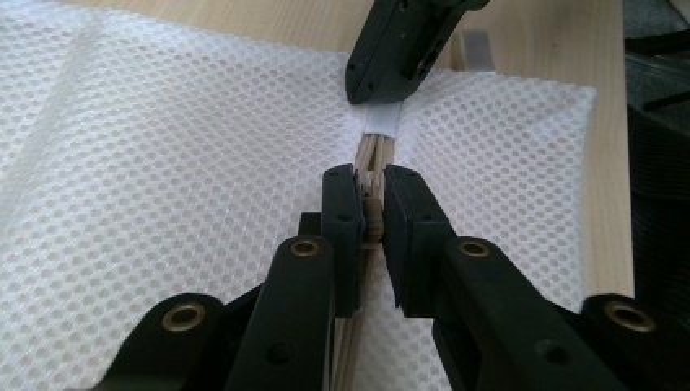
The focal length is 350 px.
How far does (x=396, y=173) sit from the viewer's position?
95 millimetres

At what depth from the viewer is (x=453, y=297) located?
67 mm

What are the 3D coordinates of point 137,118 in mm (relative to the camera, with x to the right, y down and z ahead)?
(-76, -28, 128)

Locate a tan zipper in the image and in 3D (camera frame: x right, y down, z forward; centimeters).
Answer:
[373,153], at (1.0, -1.6, 13.2)

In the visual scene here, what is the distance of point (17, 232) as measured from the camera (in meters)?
0.11

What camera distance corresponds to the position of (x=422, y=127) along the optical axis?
0.14 m

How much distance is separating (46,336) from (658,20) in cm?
145.3

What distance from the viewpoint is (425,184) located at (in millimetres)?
90

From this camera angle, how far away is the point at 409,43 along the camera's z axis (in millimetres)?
110

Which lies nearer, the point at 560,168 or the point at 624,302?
the point at 624,302

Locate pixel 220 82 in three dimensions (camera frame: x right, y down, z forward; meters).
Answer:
(-0.049, -0.044, 0.137)

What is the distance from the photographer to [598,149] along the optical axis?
0.14 meters

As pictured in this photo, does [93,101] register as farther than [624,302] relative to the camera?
Yes

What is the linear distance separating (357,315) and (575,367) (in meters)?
0.07

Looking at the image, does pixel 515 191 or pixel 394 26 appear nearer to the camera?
pixel 394 26

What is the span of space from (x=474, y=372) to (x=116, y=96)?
0.14 meters

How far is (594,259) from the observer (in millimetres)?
128

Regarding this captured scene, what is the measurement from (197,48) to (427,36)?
91 millimetres
